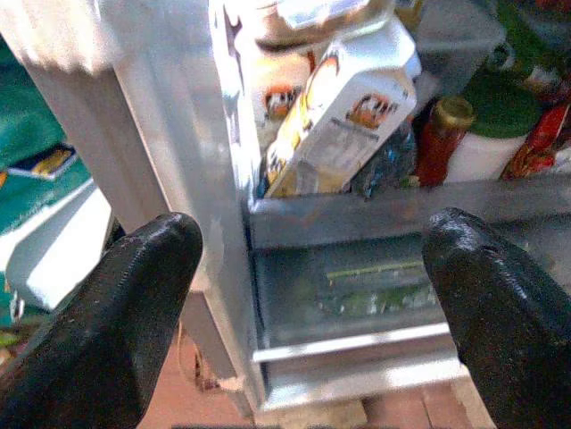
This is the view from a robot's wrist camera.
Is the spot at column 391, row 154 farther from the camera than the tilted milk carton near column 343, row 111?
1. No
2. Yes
2. Yes
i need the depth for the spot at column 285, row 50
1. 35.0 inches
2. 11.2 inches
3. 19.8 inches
2. 11.2 inches
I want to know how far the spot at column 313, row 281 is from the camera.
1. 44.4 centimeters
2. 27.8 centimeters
1. 44.4 centimeters
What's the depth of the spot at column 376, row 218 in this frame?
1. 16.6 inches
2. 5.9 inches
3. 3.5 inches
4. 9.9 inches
1. 16.6 inches
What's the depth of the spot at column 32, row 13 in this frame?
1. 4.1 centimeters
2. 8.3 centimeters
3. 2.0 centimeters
2. 8.3 centimeters
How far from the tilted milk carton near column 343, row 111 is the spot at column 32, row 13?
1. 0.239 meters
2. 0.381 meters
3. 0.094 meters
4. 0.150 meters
1. 0.239 meters
